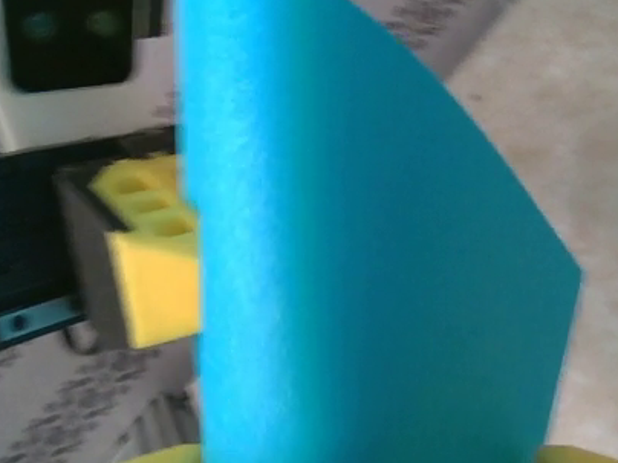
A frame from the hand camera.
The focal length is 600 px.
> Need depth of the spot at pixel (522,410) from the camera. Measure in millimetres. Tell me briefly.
Depth: 91mm.
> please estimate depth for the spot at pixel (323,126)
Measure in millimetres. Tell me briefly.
Looks like 67mm.
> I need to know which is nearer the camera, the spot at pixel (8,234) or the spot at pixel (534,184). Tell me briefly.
The closer one is the spot at pixel (8,234).
